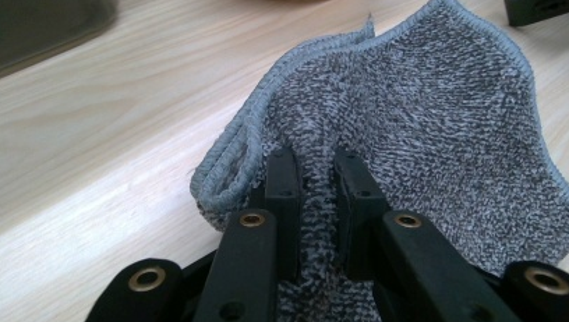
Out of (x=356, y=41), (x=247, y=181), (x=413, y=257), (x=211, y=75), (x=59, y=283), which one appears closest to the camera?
(x=413, y=257)

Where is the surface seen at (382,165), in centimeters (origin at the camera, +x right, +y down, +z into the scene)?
(4.0, 0.2, 12.3)

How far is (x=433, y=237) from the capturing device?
6.5 cm

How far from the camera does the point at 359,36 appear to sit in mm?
159

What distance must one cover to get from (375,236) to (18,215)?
0.16m

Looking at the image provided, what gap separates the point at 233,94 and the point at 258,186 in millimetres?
101

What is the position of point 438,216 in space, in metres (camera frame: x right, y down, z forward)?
(0.062, 0.023, 0.122)

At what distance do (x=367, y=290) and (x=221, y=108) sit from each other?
0.420 feet

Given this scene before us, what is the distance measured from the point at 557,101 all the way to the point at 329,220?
208 millimetres

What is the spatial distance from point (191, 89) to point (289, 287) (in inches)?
5.50

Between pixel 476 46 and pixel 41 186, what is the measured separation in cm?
23.4

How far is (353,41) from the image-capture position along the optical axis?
0.505 ft

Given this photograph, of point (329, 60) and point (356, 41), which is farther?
point (356, 41)

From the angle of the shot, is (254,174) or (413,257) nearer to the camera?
(413,257)

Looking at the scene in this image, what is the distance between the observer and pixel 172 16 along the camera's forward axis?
21.4 centimetres

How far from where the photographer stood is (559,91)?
0.665ft

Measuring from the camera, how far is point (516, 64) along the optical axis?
146 mm

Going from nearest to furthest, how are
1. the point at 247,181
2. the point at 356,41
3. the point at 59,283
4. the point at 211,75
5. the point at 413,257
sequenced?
the point at 413,257 → the point at 247,181 → the point at 59,283 → the point at 356,41 → the point at 211,75

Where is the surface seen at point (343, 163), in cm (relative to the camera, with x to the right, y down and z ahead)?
(1.8, 0.1, 9.4)

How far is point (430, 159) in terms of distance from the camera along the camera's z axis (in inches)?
5.08

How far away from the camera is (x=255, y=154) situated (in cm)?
10.2

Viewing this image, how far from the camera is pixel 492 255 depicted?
0.395ft
